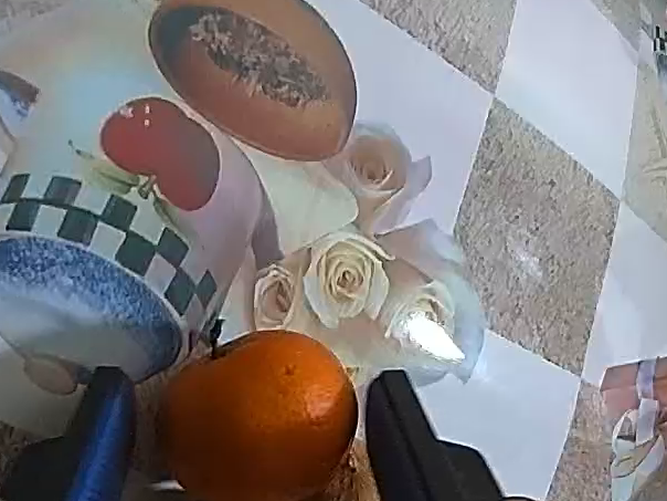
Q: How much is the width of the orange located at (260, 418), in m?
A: 0.034 m.
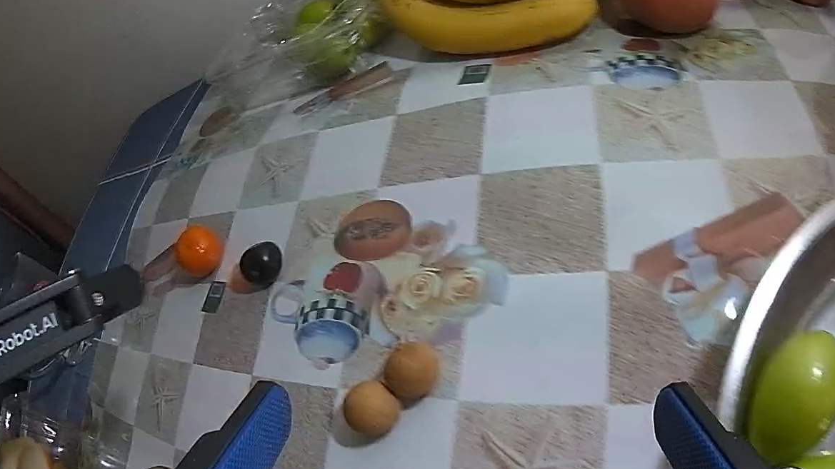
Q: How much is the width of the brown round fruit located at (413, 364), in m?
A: 0.027 m.
